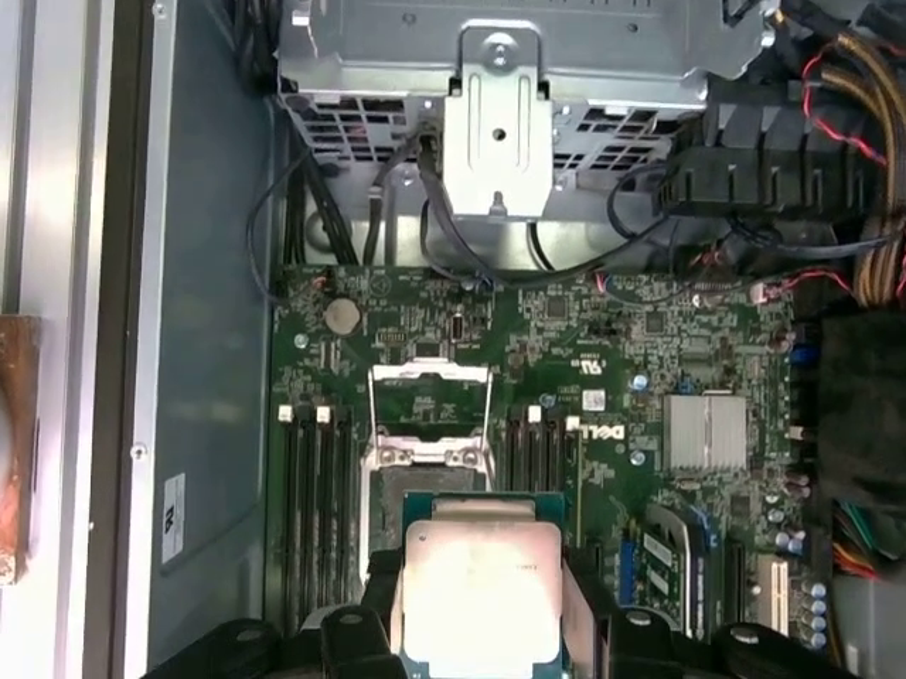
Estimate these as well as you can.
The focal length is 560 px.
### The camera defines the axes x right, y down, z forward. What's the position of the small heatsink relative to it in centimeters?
(14.4, 4.9, 31.6)

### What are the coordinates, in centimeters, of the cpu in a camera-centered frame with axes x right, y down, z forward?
(0.9, 6.3, 14.9)

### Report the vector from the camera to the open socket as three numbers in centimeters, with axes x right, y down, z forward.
(-1.2, 3.7, 32.1)

